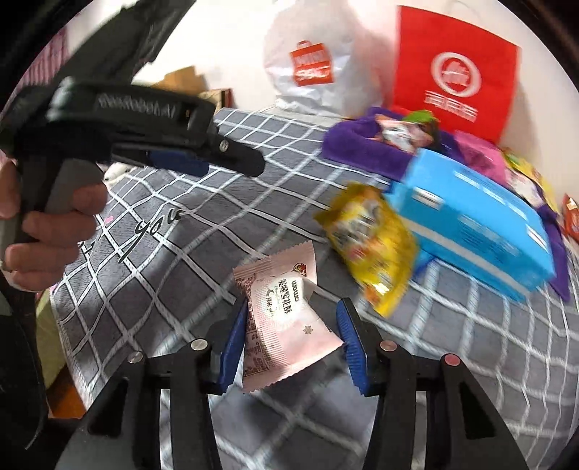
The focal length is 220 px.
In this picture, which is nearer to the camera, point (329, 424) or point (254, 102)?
point (329, 424)

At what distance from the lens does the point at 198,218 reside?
0.661 feet

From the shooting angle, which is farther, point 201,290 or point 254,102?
point 254,102

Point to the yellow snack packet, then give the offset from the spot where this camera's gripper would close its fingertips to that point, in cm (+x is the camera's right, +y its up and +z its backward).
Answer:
[373, 246], offset (5.1, 3.6, -1.2)

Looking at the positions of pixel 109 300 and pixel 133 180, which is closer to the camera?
pixel 109 300

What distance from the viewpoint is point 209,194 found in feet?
0.74

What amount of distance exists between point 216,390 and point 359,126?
29.4 centimetres

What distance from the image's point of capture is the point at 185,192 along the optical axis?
0.23m

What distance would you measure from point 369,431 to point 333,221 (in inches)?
5.66

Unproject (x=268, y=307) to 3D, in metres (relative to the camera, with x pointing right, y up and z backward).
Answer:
(-0.013, -0.032, -0.111)

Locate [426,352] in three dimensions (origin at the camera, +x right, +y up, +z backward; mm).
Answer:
(91, -73, -121)

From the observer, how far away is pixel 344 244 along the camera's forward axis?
152 mm

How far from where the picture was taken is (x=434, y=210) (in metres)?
0.14

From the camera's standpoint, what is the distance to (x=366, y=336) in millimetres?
80

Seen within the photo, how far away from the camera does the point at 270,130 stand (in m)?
0.31

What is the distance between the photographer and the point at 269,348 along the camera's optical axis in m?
0.10

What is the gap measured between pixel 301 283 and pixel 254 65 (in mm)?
720

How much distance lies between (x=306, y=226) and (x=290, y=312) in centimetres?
10.2
